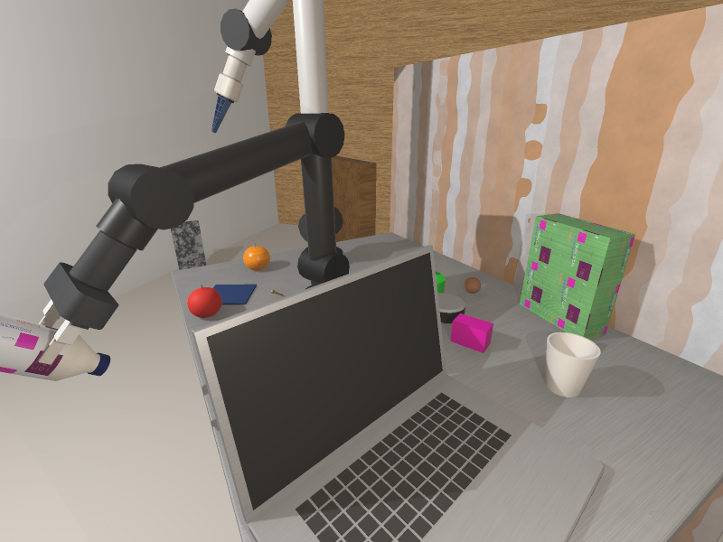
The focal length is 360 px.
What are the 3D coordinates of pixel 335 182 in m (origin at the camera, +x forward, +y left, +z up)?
(2.348, 0.166, 0.574)

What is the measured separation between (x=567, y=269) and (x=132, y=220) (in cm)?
73.5

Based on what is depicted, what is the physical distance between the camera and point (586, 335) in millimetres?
697

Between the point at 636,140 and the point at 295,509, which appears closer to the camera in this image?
the point at 295,509

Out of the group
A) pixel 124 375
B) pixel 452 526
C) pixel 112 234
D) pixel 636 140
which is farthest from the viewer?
pixel 124 375

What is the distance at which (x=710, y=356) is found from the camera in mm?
617

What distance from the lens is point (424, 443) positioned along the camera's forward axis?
0.468 metres

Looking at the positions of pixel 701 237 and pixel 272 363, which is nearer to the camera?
pixel 272 363

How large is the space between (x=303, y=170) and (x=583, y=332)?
0.621m

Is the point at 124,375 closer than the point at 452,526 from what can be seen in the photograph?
No

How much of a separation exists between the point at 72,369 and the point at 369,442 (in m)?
0.392

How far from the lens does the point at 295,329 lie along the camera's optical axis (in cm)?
39.8

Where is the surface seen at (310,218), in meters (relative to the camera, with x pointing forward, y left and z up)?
(0.737, 0.103, 0.107)

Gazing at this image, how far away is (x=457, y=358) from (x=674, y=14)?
25.51 inches

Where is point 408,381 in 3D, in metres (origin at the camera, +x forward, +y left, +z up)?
(0.533, -0.068, -0.162)

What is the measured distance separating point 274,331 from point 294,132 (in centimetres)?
39.5

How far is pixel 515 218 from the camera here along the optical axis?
2.935ft

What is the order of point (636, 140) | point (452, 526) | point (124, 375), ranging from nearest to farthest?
point (452, 526), point (636, 140), point (124, 375)

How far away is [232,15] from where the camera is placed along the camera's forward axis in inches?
37.00

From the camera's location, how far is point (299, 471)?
41.6 centimetres

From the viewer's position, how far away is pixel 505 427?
493mm

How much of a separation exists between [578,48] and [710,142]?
292mm

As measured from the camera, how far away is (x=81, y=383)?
6.254 ft
